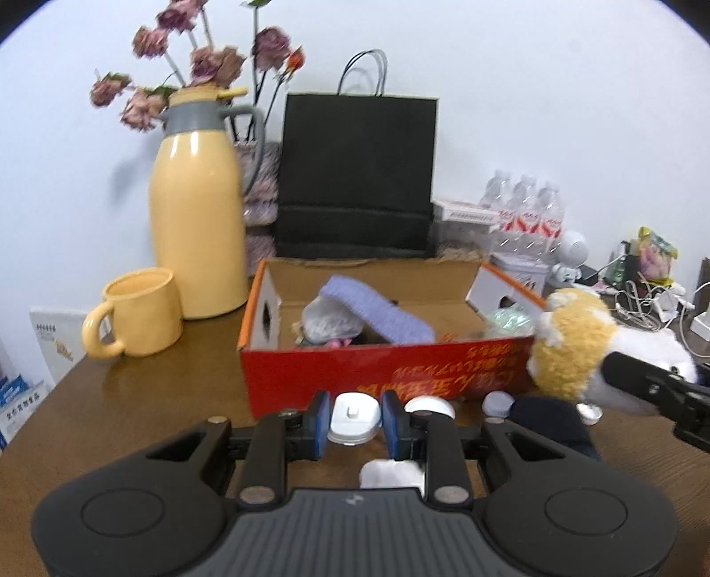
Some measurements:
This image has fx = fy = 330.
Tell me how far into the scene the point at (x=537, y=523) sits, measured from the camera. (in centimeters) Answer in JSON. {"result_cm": 4.6}
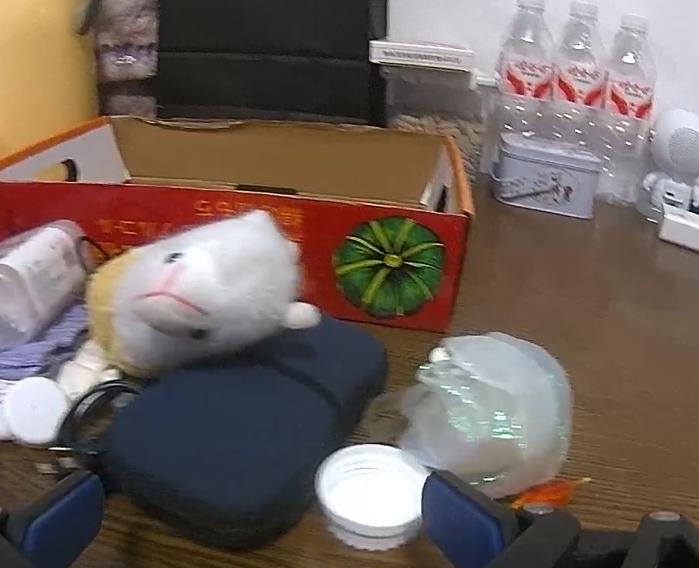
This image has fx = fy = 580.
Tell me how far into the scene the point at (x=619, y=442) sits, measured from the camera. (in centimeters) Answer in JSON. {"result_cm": 25.2}
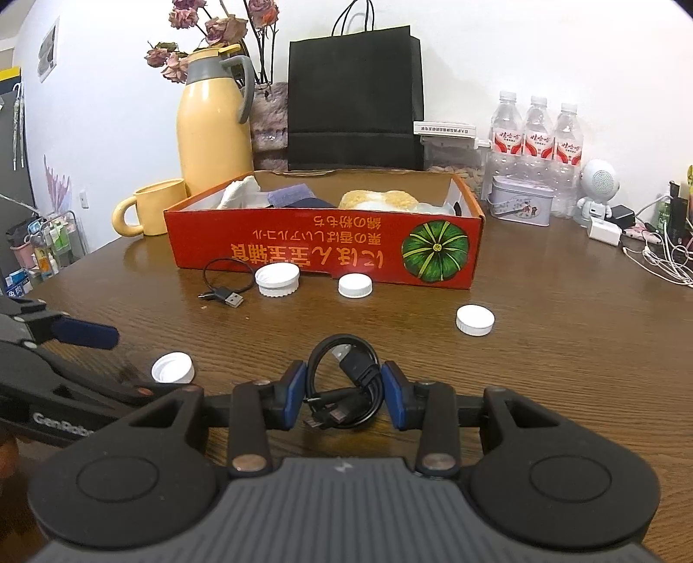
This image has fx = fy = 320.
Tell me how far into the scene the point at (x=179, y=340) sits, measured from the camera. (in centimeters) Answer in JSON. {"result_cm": 23.2}
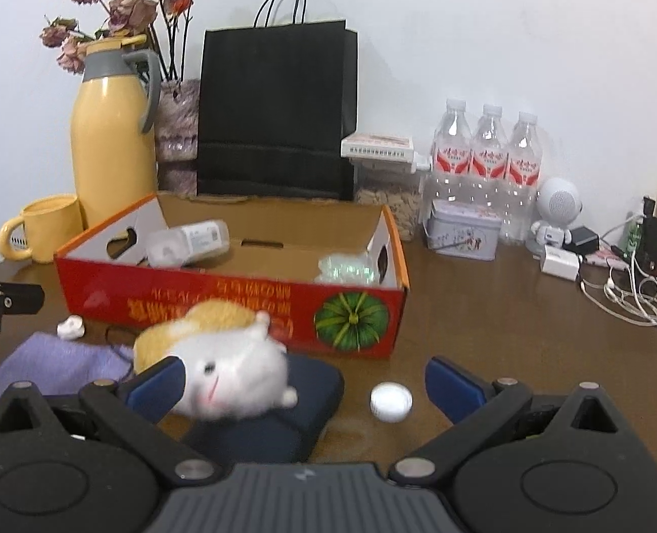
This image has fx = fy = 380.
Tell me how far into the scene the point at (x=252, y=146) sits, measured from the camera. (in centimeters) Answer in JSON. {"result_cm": 57.7}
